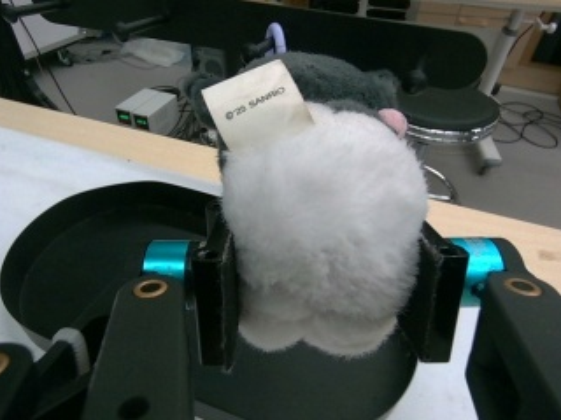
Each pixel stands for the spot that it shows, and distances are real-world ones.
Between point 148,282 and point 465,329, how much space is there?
263 millimetres

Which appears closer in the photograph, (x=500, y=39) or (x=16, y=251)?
(x=16, y=251)

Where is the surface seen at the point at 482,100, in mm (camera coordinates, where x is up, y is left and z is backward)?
(289, -535, -1013)

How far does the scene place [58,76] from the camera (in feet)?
6.769

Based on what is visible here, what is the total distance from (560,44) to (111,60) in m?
2.509

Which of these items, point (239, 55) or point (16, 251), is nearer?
point (239, 55)

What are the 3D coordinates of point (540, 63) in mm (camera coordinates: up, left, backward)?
(804, -1429, -2108)

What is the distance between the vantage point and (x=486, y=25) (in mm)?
1602

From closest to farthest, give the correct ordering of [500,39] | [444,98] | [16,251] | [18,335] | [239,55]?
[239,55] < [18,335] < [16,251] < [444,98] < [500,39]

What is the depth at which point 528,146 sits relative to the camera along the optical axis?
173.6cm

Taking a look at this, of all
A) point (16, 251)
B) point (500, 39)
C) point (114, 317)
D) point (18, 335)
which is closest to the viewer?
point (114, 317)

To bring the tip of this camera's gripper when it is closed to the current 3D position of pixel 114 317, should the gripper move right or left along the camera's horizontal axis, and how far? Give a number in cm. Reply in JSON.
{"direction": "left", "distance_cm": 3.3}

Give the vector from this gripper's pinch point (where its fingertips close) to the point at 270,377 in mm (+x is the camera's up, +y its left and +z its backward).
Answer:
(-101, 12, -131)

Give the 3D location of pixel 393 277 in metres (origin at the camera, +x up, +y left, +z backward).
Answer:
(-0.014, -0.024, -0.081)

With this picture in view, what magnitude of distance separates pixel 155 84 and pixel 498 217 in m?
2.006

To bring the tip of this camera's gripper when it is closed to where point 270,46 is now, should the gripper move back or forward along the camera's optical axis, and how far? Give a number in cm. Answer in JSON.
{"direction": "forward", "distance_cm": 6.5}

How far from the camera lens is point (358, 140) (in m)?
0.078

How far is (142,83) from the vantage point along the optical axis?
6.781 ft

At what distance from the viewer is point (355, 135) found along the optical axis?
79 mm

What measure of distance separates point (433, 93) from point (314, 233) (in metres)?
1.088

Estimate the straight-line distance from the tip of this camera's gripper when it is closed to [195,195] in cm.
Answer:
23.1

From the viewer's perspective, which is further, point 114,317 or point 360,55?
point 360,55

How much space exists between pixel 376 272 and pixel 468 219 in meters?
0.361

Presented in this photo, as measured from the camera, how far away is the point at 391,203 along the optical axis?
7.8cm

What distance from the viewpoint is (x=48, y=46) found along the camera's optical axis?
6.880 ft

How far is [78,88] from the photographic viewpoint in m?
1.979

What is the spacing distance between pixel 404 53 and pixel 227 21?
3.45 inches
